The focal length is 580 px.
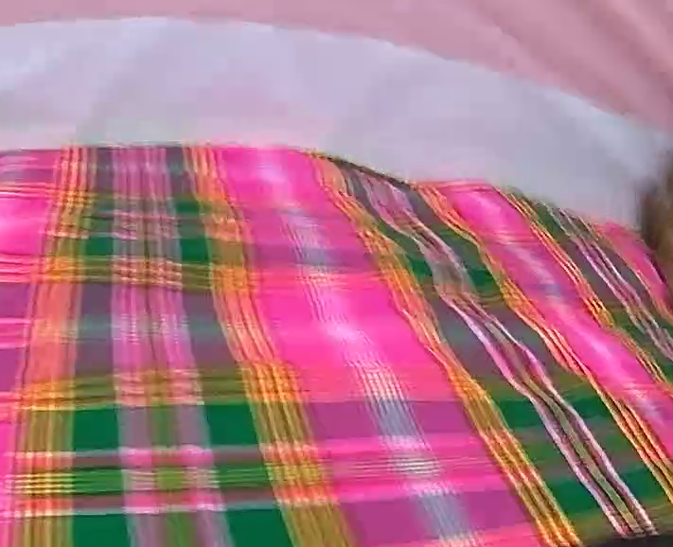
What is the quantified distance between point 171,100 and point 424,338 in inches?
14.82

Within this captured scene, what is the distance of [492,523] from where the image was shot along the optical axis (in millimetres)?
286

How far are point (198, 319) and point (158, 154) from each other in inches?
10.89

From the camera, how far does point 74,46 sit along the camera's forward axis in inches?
20.98

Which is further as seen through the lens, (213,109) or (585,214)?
(585,214)

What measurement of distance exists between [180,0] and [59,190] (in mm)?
239

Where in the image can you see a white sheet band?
[194, 79]

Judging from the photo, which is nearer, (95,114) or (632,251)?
(95,114)

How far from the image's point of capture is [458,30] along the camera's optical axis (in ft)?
2.113

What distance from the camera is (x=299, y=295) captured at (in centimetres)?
42.9

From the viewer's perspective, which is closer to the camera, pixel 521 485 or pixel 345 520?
pixel 345 520

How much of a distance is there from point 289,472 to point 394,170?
0.500 m

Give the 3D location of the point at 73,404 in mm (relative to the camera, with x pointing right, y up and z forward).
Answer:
(-140, -65, 282)

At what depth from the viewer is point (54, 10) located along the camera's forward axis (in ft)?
1.662

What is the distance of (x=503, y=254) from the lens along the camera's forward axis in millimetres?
605

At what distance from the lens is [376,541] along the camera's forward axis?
0.842ft

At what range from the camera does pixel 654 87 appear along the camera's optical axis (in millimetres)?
744

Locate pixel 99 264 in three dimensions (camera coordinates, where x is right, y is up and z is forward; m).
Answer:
(-0.169, 0.012, 0.398)
